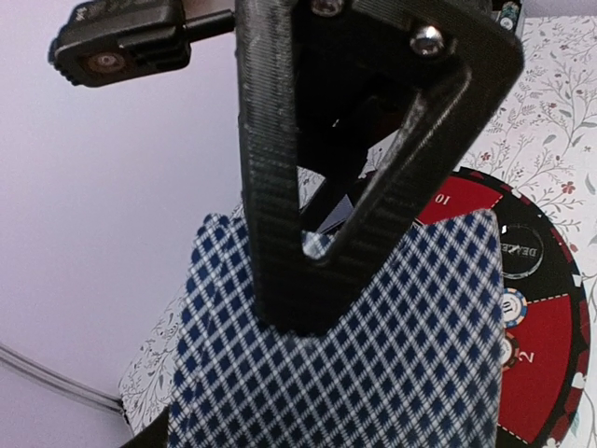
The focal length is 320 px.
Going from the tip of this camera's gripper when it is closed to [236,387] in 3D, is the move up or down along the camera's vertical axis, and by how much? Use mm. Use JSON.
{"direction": "up", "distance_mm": 19}

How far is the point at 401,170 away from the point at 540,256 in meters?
0.295

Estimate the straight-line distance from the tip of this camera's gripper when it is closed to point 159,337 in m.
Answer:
0.575

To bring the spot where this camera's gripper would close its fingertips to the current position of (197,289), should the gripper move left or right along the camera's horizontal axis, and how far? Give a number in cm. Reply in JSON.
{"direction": "left", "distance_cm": 2.1}

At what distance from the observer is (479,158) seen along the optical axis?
37.0cm

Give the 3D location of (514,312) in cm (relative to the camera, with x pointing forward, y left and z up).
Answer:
(24.0, -20.4, -8.6)

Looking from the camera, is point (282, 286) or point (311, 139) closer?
point (282, 286)

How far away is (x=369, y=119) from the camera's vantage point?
0.129 meters

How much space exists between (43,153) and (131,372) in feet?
1.516

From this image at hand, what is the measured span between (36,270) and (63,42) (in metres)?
0.548

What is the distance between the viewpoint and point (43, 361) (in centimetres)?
45.2

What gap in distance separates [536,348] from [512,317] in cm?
3.9

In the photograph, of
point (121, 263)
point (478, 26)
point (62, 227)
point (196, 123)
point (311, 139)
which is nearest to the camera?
point (478, 26)

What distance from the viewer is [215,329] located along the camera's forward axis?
0.061 metres

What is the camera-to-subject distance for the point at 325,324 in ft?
0.210

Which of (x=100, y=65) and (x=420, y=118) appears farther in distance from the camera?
(x=100, y=65)

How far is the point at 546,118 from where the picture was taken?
32.8cm

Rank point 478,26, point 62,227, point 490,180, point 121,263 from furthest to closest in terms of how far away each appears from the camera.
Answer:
1. point 121,263
2. point 62,227
3. point 490,180
4. point 478,26

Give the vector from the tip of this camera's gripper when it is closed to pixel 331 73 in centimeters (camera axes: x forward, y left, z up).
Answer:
(1.0, -1.2, 10.4)

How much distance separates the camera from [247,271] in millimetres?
67

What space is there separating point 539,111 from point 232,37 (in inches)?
23.20

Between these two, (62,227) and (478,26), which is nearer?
(478,26)

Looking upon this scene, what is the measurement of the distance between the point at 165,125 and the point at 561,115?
655 millimetres

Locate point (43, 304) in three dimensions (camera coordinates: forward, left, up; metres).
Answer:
(0.450, 0.471, -0.158)

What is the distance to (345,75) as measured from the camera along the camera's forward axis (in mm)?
103

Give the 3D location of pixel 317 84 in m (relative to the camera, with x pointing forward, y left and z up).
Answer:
(0.112, -0.008, 0.051)

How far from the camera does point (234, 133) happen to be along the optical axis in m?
0.646
